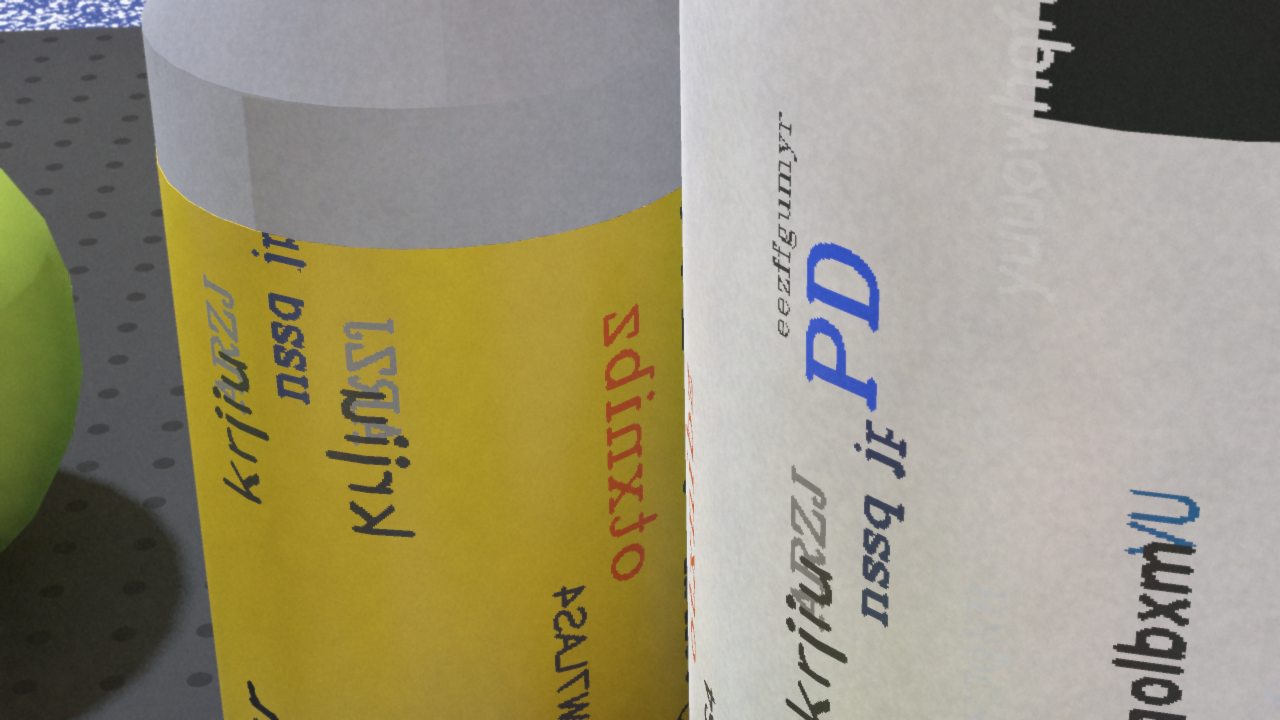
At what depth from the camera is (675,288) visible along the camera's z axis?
0.27 metres

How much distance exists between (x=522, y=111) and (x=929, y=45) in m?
0.09

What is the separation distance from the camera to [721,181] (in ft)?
0.64

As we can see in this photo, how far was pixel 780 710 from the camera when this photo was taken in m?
0.21

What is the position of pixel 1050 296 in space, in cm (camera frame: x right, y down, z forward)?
(2.8, -0.4, 17.4)

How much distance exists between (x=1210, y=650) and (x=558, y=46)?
10.0 cm

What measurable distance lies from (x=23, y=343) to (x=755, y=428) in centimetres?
16.7

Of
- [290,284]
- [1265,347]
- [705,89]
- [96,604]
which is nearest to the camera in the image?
[1265,347]

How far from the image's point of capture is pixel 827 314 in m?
0.19

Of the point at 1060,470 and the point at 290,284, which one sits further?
the point at 290,284

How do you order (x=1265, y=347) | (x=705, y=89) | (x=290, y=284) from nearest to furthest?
(x=1265, y=347)
(x=705, y=89)
(x=290, y=284)

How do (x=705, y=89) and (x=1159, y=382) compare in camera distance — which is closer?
(x=1159, y=382)

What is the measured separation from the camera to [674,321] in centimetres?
27.5

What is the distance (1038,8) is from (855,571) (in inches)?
1.97

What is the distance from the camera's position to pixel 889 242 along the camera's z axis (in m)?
0.18

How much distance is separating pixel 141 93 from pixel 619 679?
0.943ft

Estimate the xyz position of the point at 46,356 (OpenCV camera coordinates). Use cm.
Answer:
(-8.0, 0.0, 34.5)

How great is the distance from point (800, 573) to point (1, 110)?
0.37 m

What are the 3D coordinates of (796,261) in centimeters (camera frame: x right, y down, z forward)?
(1.2, -0.7, 18.9)

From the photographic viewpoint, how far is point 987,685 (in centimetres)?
19.1

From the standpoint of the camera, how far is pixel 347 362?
0.27 metres

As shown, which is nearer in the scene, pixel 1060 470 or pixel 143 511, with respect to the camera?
pixel 1060 470

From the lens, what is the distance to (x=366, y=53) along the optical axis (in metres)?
0.25
